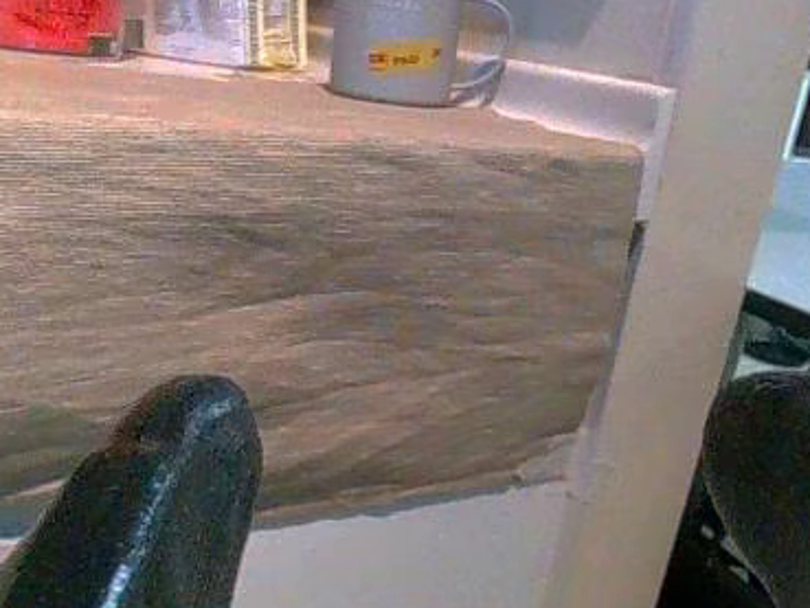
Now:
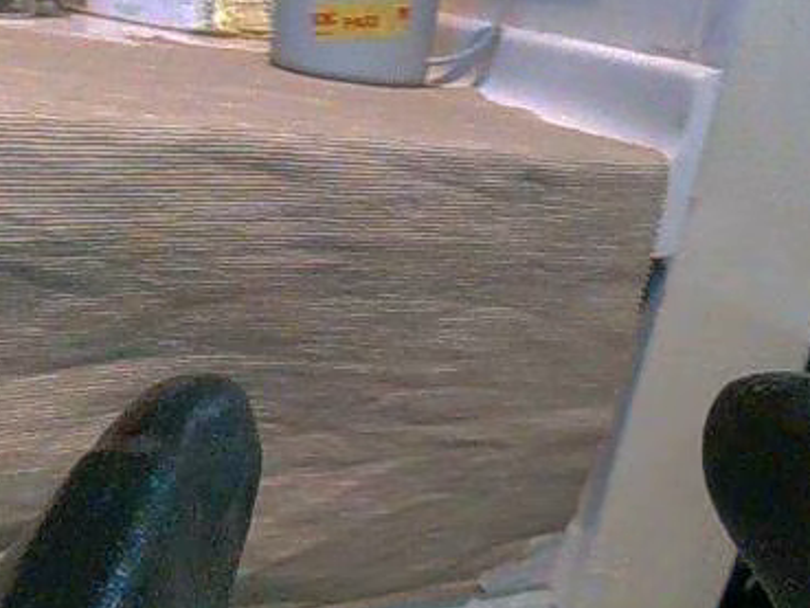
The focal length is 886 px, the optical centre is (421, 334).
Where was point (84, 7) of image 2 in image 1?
[142, 49]
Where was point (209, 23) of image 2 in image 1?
[254, 60]
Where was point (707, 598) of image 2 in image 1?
[681, 488]
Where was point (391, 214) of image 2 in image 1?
[467, 192]
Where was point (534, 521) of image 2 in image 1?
[556, 422]
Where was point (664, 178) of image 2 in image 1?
[641, 165]
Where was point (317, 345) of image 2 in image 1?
[417, 286]
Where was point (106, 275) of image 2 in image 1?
[292, 237]
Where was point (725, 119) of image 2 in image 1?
[680, 122]
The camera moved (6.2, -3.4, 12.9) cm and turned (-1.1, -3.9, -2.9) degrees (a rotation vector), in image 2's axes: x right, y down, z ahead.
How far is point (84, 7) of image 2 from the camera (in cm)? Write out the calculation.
Match in image 1: (142, 49)
Lens distortion: small
Corrected for the turn = (142, 49) rotated by (1.1, 3.9, 2.9) degrees = (220, 23)
Parallax in x = 220 - 84 = 136 px
Pixels from centre = 220 - 421 = -201 px
Depth = (focal length * move right - pixels from centre * move ahead) / parallax = (886 * 6.2 - (-201) * 12.9) / 136 = (5493.2 - (-2592.9)) / 136 = 8086.1 / 136 = 59.5 cm
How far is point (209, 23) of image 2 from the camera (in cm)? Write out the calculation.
Match in image 1: (254, 60)
Lens distortion: small
Corrected for the turn = (254, 60) rotated by (1.1, 3.9, 2.9) degrees = (329, 38)
Parallax in x = 329 - 209 = 120 px
Pixels from centre = 329 - 421 = -92 px
Depth = (focal length * move right - pixels from centre * move ahead) / parallax = (886 * 6.2 - (-92) * 12.9) / 120 = (5493.2 - (-1186.8)) / 120 = 6680 / 120 = 55.7 cm
